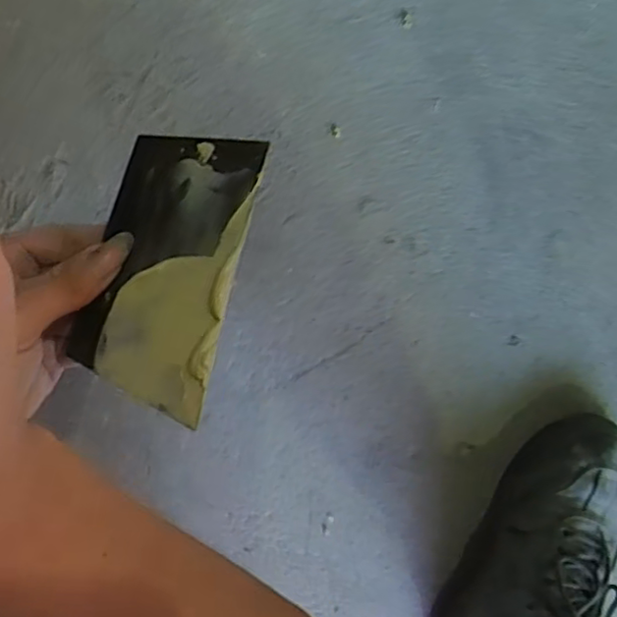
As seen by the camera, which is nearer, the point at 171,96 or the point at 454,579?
the point at 171,96

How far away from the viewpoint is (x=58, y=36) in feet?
1.65

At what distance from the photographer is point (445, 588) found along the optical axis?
58.7 centimetres

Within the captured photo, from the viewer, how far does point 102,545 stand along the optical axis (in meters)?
0.19

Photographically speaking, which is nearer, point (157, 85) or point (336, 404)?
point (157, 85)

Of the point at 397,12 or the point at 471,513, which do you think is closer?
the point at 397,12

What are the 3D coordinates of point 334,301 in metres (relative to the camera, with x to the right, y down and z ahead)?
(0.022, -0.006, 0.549)

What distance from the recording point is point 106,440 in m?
0.54

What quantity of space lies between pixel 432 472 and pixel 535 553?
10.5 centimetres

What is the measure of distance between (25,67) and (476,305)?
16.22 inches

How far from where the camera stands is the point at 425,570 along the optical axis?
60.3 centimetres

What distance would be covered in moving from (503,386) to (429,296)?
10.4cm

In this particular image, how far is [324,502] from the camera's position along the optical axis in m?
0.58

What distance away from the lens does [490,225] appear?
54.5 centimetres

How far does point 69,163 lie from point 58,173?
0.01m

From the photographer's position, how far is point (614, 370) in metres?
0.57

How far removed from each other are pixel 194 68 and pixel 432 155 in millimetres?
204

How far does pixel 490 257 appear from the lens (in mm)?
554

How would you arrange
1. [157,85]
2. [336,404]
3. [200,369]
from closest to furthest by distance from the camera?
1. [200,369]
2. [157,85]
3. [336,404]

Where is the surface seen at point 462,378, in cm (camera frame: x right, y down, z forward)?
(13.4, 6.1, 56.1)

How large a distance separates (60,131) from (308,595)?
457 mm

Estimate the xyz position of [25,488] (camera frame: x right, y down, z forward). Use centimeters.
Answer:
(-7.5, 4.8, 17.1)

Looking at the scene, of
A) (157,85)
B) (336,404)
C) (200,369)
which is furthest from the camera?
(336,404)
